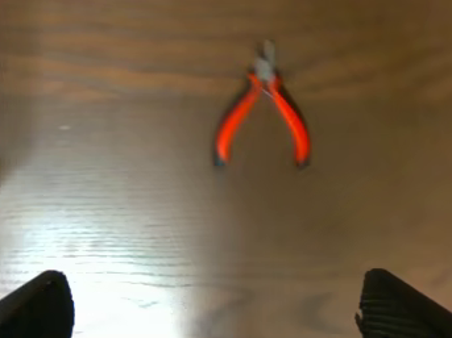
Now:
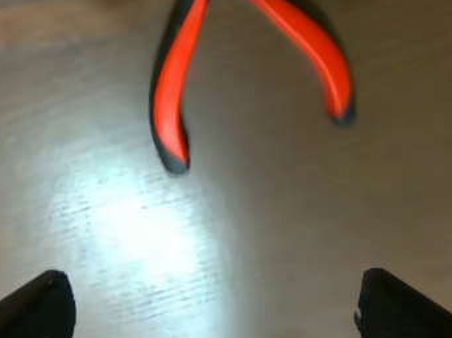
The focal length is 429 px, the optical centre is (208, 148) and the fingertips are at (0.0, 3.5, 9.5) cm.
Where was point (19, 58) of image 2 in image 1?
[166, 96]
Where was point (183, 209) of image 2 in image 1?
[212, 191]
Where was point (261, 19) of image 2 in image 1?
[275, 109]
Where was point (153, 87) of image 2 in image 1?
[220, 125]
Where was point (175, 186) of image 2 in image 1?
[213, 177]
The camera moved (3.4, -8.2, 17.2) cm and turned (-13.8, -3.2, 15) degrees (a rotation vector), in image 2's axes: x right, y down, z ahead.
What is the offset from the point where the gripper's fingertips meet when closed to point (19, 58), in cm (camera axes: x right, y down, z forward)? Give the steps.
Same point in image 1: (166, 96)
Lens distortion: small
Without the rotation = (166, 96) rotated by (13.8, 3.2, -15) degrees = (162, -2)
Parallax in x = 162 - 19 = 143 px
Pixels from centre = 162 - 208 = -46 px
Depth = (focal length * move right - pixels from centre * move ahead) / parallax = (429 * 3.4 - (-46) * 17.2) / 143 = (1458.6 - (-791.2)) / 143 = 2249.8 / 143 = 15.7 cm
Right of the camera = (x - centre x) * depth / focal length = (19 - 208) * 15.7 / 429 = -6.9 cm
Down from the camera = (y - centre y) * depth / focal length = (58 - 148) * 15.7 / 429 = -3.3 cm
From the fingertips = (right, down, depth) - fingertips = (-6.9, -3.3, 15.7) - (0.0, 3.5, 9.5) = (-6.9, -6.8, 6.2) cm
Between the fingers? no
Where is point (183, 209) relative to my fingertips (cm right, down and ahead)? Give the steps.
Same point in image 1: (212, 191)
Lens distortion: small
Without the rotation = (212, 191) rotated by (13.8, 3.2, -15) degrees = (233, 83)
Parallax in y = 83 - 209 = -126 px
Pixels from centre = 83 - 148 = -65 px
Depth = (focal length * move down - pixels from centre * move ahead) / parallax = (429 * (-8.2) - (-65) * 17.2) / (-126) = (-3517.8 - (-1118)) / (-126) = -2399.8 / (-126) = 19.0 cm
Right of the camera = (x - centre x) * depth / focal length = (183 - 208) * 19.0 / 429 = -1.1 cm
Down from the camera = (y - centre y) * depth / focal length = (209 - 148) * 19.0 / 429 = 2.7 cm
From the fingertips = (right, down, depth) - fingertips = (-1.1, 2.7, 19.0) - (0.0, 3.5, 9.5) = (-1.1, -0.8, 9.5) cm
Between the fingers? no
